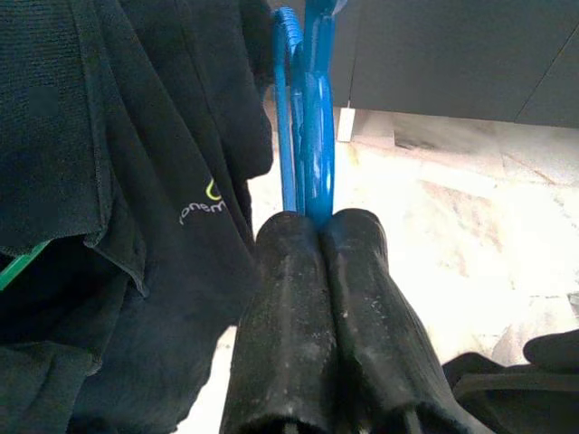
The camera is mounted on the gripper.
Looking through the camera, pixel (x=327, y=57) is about 9cm away.
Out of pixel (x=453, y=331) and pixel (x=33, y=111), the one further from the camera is pixel (x=453, y=331).
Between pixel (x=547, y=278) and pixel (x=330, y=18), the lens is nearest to pixel (x=330, y=18).
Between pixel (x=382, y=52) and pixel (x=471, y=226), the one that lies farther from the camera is pixel (x=471, y=226).
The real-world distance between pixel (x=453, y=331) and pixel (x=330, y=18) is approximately 82cm.
